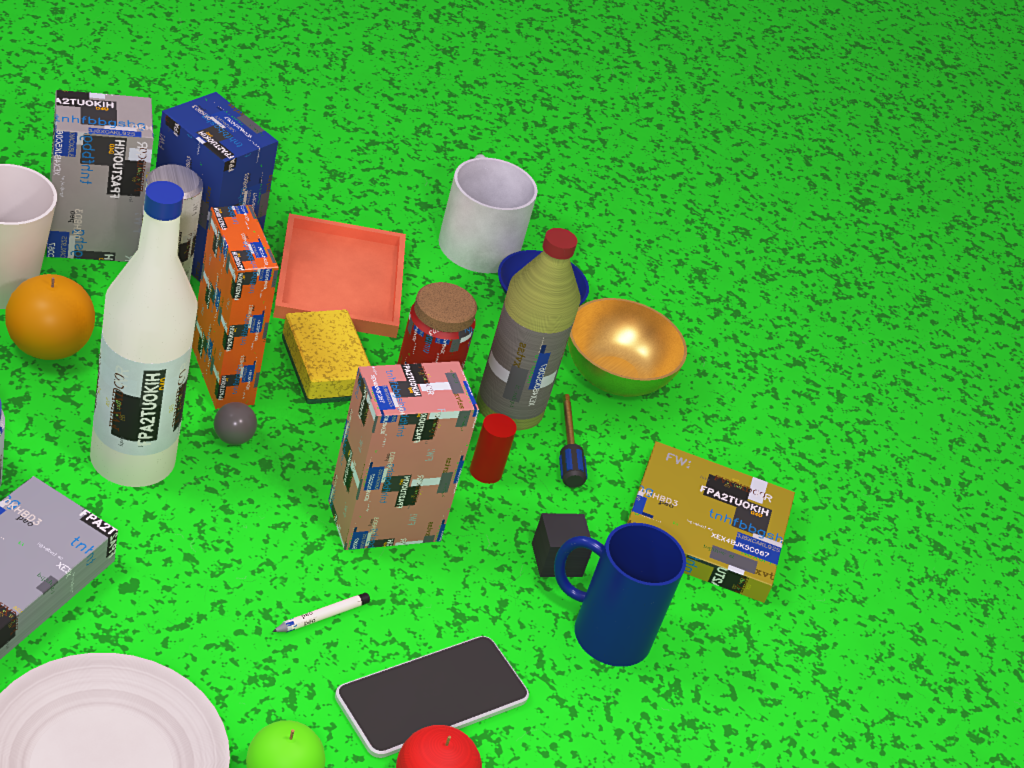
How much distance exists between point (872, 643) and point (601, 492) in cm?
28.9

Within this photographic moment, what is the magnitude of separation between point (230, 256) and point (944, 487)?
767mm

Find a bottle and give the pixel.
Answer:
(145, 352)

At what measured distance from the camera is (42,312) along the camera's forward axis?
1.667 metres

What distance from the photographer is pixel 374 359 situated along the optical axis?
1820 mm

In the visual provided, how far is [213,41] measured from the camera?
2.168 meters

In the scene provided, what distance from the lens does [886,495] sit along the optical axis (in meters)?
1.841

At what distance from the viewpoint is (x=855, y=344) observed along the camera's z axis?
2014 millimetres

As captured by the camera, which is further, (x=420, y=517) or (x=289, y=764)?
(x=420, y=517)

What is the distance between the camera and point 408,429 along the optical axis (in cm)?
153.9

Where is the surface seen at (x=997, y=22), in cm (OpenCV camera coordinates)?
(70.4, -52.4, 265.3)

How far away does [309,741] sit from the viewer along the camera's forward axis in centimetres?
140.3

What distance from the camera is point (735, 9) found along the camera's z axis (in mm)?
2508

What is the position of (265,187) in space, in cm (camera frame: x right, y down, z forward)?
(-24.4, -19.5, 181.2)

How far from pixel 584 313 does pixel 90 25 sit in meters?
0.711

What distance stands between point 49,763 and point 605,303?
76.6cm

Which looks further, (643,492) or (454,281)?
(454,281)

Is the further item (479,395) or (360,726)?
(479,395)

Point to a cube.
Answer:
[555, 537]
